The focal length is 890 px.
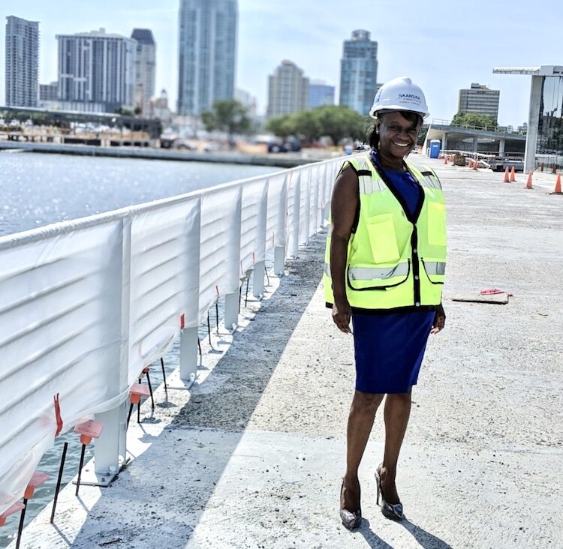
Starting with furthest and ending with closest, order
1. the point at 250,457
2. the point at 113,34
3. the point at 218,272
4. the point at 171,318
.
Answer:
the point at 113,34, the point at 218,272, the point at 171,318, the point at 250,457

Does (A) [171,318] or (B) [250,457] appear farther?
(A) [171,318]

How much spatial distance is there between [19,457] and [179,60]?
18.7 ft

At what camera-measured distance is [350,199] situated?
387cm

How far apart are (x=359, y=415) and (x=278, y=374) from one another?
236 centimetres

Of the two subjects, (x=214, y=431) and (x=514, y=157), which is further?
(x=514, y=157)

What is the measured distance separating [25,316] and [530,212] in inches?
773

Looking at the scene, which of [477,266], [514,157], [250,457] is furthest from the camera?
[514,157]

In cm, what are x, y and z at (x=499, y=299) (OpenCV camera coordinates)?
(234, 27, 953)

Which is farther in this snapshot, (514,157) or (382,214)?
(514,157)

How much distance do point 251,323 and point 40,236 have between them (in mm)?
4737

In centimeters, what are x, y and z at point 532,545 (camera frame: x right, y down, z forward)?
(109, 117, 384)

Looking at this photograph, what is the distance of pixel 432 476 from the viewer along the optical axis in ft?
14.9

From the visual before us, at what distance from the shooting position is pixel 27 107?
14.9 meters

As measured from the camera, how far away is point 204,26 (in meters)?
6.39

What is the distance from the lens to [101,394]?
4.20m

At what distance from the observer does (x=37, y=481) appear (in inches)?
145

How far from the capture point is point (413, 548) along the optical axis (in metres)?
3.75

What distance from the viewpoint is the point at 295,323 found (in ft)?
26.5

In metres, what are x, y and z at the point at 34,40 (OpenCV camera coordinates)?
(-3.74, -3.54, 13.45)

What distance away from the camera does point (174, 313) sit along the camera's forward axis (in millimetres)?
5609

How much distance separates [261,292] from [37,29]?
6.58 meters

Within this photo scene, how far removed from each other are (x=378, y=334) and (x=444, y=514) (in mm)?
927
